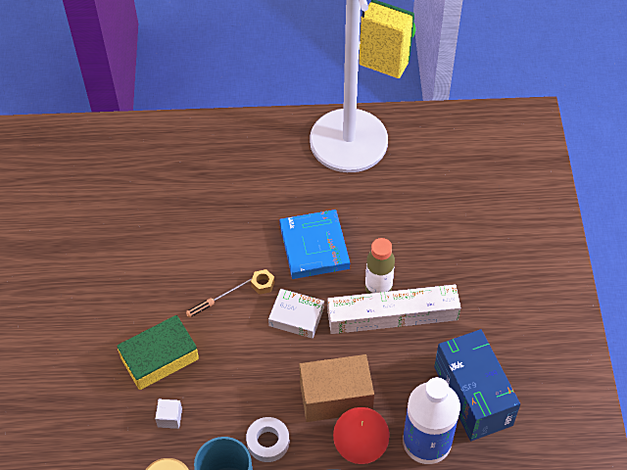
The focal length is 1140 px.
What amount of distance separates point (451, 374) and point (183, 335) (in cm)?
39.7

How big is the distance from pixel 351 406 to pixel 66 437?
1.357 ft

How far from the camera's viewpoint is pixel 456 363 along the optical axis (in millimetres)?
1623

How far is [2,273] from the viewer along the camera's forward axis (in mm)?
1799

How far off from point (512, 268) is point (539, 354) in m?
0.154

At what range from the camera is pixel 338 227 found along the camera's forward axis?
5.967 ft

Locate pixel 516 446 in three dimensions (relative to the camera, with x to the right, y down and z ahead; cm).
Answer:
(29.1, 30.2, 163.4)

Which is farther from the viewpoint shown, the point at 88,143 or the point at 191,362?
the point at 88,143

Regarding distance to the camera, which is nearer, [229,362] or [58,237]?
[229,362]

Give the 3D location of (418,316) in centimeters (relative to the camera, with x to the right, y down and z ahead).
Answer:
(15.9, 12.4, 172.2)

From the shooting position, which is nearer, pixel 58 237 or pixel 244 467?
pixel 244 467

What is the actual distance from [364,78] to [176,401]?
1717mm

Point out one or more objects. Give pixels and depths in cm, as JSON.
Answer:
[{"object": "bottle", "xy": [430, 421], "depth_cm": 151.4}]

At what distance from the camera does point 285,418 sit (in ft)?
5.444

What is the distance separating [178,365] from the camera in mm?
1692

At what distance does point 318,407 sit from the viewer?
5.317 ft

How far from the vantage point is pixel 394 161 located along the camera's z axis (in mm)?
1917

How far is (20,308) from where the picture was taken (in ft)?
5.785
